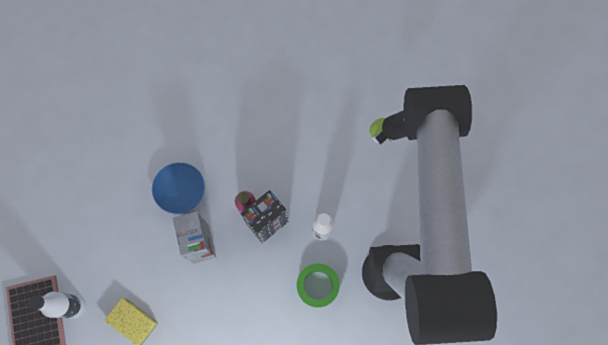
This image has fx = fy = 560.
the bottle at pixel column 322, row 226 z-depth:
138 centimetres.
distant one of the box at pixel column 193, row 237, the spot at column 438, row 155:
The box at pixel column 193, row 237.
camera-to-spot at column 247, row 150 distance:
159 centimetres.
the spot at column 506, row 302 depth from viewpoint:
147 centimetres.
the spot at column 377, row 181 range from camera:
156 centimetres.
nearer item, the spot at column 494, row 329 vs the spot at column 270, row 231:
The spot at column 494, row 329.
